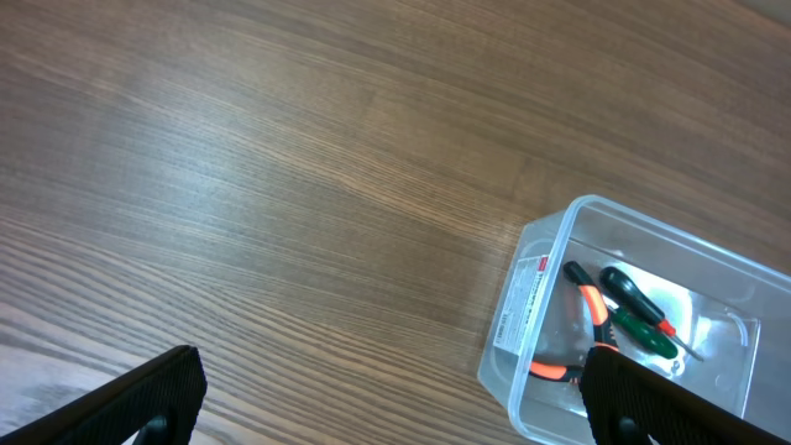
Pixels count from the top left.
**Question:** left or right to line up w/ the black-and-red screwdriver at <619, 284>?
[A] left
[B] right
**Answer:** B

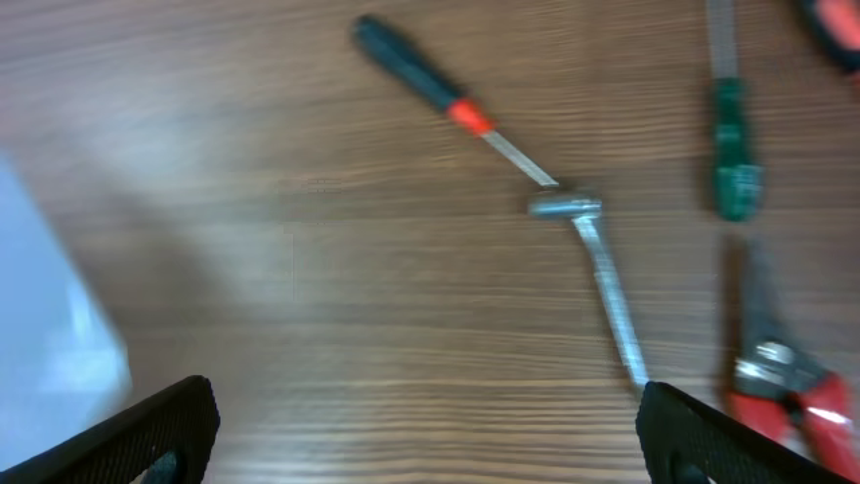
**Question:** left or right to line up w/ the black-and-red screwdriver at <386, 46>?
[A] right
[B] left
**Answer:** B

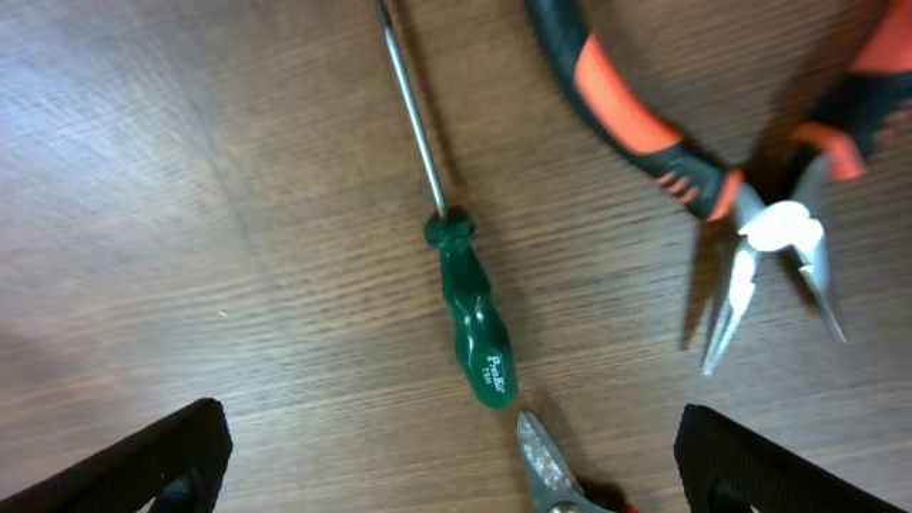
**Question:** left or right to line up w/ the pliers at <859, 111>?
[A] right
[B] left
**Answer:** A

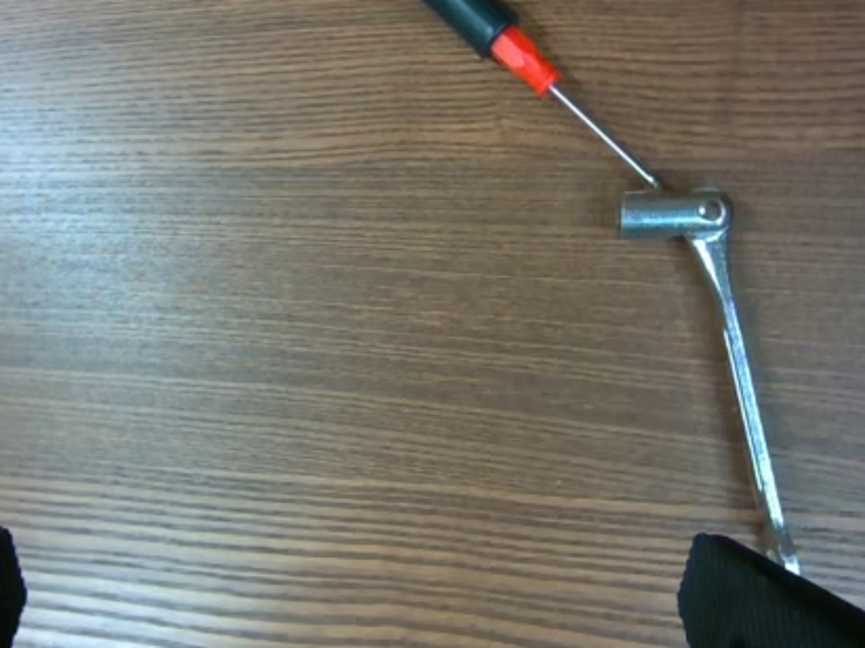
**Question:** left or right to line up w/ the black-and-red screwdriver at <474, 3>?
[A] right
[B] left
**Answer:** A

